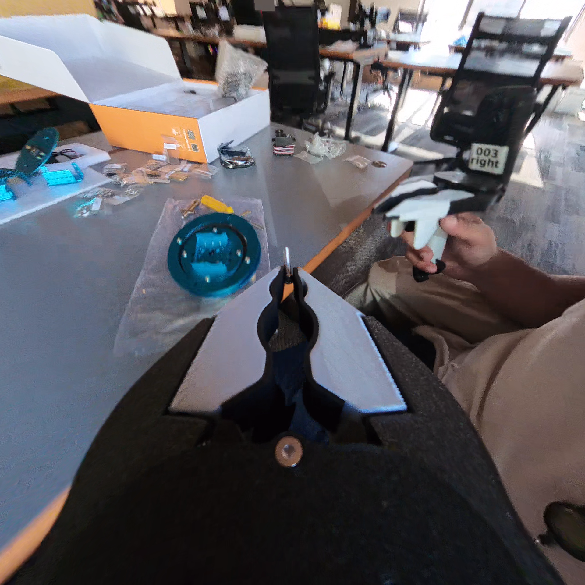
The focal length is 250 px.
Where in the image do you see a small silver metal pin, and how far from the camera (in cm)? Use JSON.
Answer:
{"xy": [286, 260], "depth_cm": 15.1}

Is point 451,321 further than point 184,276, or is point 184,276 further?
point 451,321

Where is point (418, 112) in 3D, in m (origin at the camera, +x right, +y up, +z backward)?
(1.796, 2.571, -3.507)

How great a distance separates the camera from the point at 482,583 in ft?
0.12

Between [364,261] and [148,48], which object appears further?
[364,261]

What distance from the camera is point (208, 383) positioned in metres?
0.07

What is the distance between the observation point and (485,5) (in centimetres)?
392.7

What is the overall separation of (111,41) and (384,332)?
1.17 metres

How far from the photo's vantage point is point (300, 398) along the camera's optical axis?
0.927 ft

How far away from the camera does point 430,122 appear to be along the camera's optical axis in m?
3.22

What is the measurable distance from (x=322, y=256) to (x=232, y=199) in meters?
0.21

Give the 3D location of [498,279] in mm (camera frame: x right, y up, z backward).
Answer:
(268, 16, -320)

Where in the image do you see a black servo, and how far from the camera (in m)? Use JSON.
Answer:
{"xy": [282, 142], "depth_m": 0.577}

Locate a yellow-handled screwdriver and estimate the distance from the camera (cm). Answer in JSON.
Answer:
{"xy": [217, 204], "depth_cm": 41.8}

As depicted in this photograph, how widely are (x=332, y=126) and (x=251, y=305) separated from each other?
3.54 metres

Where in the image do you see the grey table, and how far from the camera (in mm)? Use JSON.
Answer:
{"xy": [79, 316], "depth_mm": 284}

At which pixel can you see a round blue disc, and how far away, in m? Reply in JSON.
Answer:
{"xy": [214, 254], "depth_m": 0.313}

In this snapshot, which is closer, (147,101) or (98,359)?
(98,359)

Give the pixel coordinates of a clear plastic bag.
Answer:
[160, 305]

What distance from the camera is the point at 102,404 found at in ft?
0.74

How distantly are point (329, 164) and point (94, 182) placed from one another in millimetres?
483

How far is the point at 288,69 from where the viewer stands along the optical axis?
199.2cm

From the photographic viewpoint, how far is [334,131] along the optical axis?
112.14 inches
